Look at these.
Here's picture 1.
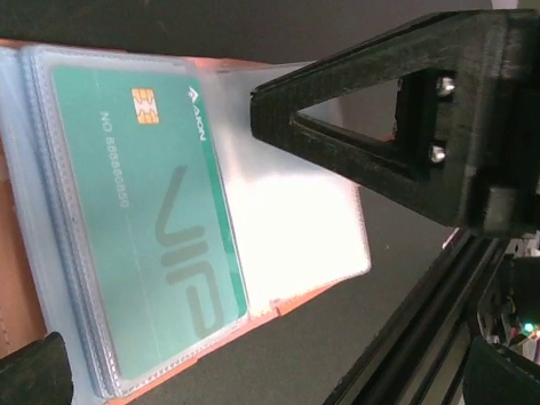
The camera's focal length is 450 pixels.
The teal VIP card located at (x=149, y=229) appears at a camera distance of 131 mm.
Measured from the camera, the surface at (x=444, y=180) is 144 mm away.
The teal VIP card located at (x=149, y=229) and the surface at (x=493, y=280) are 347 mm apart.
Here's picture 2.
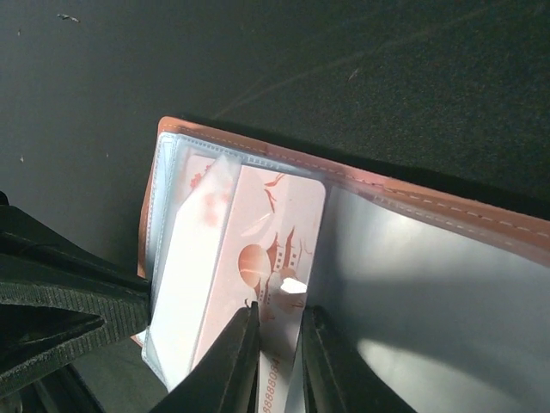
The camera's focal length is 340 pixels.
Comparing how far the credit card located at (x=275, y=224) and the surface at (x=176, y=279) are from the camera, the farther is the surface at (x=176, y=279).
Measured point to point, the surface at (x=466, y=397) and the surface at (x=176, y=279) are 94 mm apart.
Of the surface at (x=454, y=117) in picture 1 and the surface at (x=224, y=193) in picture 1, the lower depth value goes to the surface at (x=454, y=117) in picture 1.
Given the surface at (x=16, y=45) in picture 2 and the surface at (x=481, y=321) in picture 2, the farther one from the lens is the surface at (x=16, y=45) in picture 2.
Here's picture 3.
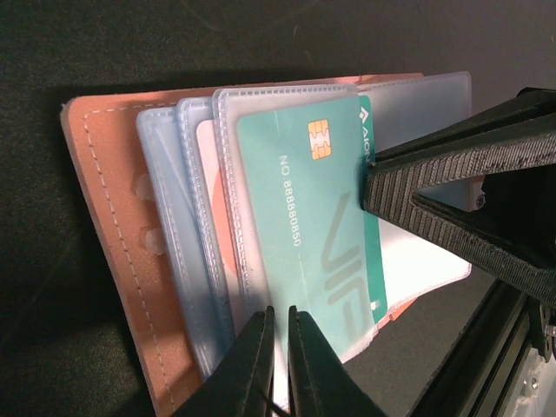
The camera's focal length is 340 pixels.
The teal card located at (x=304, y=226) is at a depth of 102 mm.
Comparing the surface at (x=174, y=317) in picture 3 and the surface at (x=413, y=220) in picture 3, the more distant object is the surface at (x=413, y=220) in picture 3.
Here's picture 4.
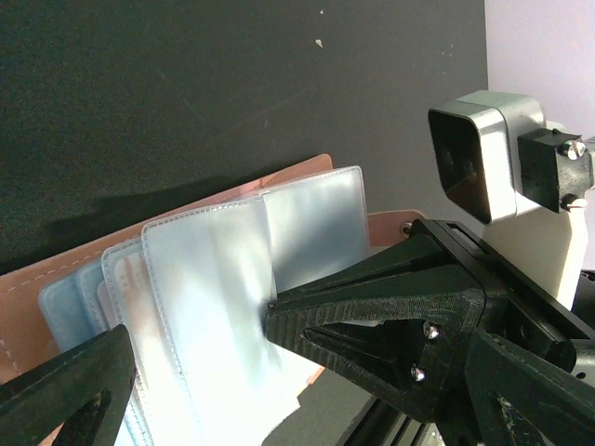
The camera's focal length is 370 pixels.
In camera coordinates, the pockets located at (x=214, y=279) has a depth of 121 mm.
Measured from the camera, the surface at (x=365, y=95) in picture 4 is 236 mm away.
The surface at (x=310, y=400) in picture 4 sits 190 mm from the camera.
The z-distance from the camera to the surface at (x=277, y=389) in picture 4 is 150 mm.
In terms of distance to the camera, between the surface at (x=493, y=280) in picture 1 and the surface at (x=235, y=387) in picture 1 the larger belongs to the surface at (x=493, y=280) in picture 1.
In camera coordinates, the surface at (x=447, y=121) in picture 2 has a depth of 79 mm.
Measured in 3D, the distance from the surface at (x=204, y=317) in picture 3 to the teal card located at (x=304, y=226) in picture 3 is 38 mm.
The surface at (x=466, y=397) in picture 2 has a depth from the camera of 74 mm.
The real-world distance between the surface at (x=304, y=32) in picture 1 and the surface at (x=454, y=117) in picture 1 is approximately 118 mm.
